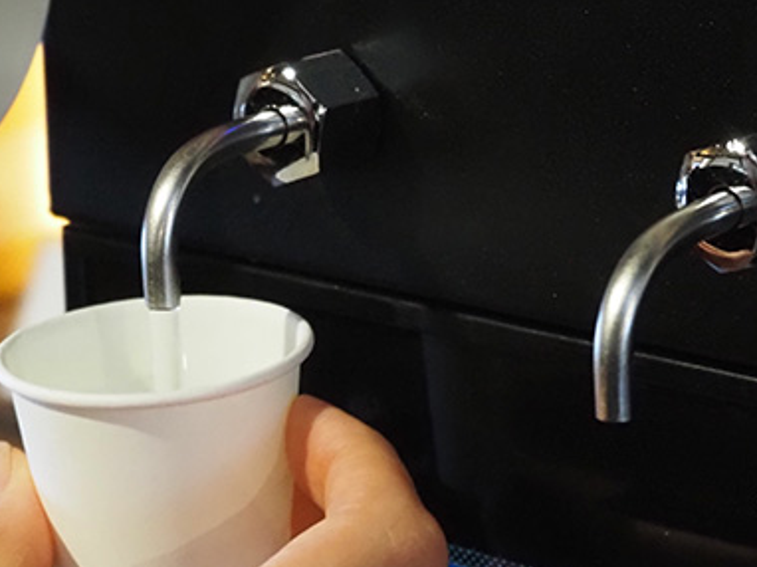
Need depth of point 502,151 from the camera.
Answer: Point 502,151 sits about 48.5 cm away.
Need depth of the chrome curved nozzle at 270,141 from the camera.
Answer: The chrome curved nozzle at 270,141 sits about 49.4 cm away.
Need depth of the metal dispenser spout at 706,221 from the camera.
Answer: The metal dispenser spout at 706,221 sits about 43.7 cm away.
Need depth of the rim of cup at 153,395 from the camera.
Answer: The rim of cup at 153,395 sits about 46.0 cm away.
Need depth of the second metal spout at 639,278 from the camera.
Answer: The second metal spout at 639,278 sits about 42.4 cm away.
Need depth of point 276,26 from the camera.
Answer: Point 276,26 sits about 51.3 cm away.
